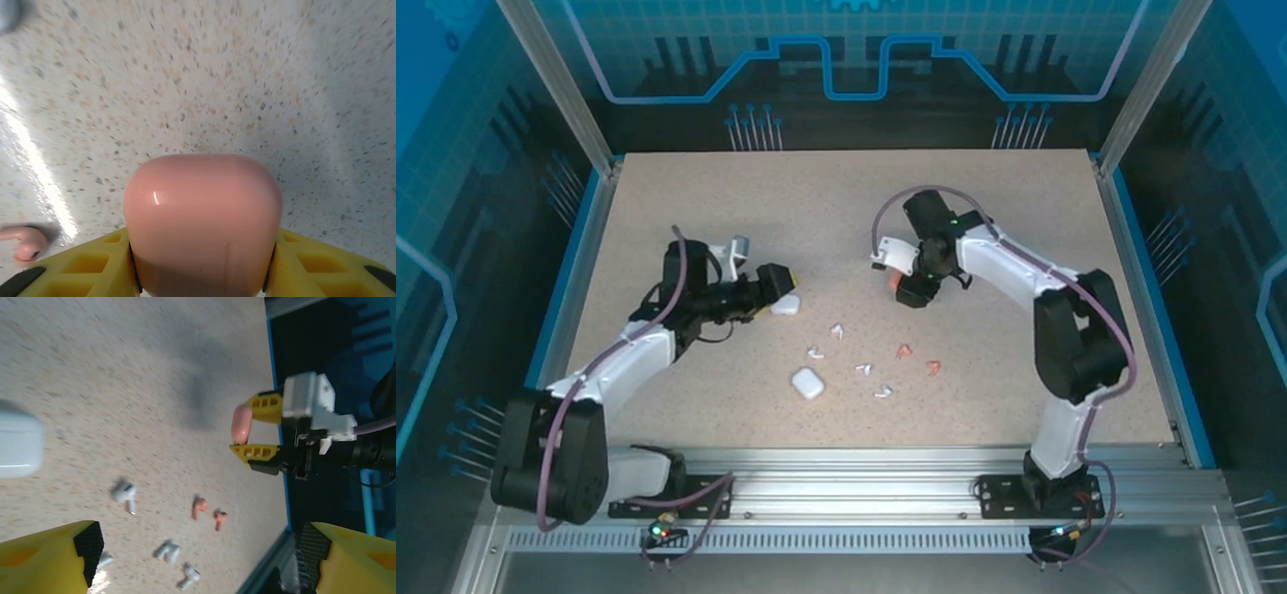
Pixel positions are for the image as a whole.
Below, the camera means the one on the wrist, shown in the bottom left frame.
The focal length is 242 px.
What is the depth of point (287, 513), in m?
0.724
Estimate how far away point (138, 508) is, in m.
0.257
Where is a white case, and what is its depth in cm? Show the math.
Position in the image: (17, 445)
Endpoints: (21, 409), (21, 476)
Size in pixels = 476 - 409 = 67 px
Real size ≈ 4.6 cm
Distance = focal length · real size / size in pixels = 242 · 4.6 / 67 = 16.6 cm
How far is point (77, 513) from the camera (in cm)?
20.2
